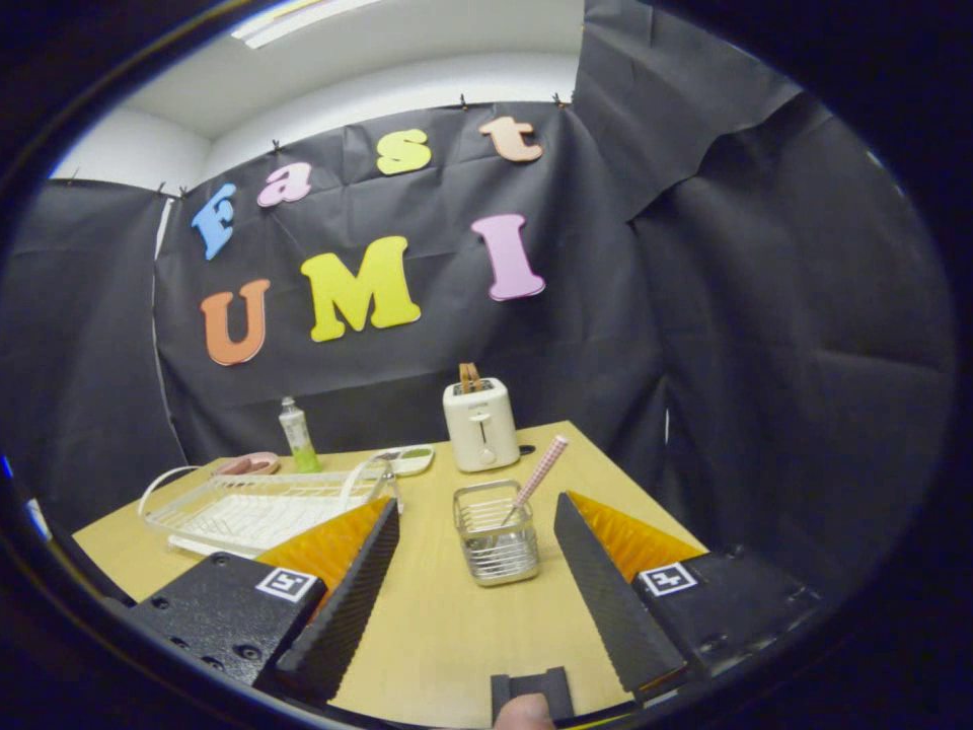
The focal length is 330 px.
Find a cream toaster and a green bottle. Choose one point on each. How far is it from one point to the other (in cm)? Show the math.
Cream toaster: at (479, 424), depth ≈ 57.6 cm
Green bottle: at (297, 436), depth ≈ 64.8 cm
Gap across the image ≈ 41.7 cm
Depth gap = 64.8 - 57.6 = 7.2 cm
Total distance = √(gap across the image² + depth gap²) = √(41.7² + 7.2²) = 42.3 cm
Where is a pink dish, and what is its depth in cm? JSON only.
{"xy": [249, 464], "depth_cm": 71.3}
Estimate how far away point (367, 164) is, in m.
0.831
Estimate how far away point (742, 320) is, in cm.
51.6
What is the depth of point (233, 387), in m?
0.855
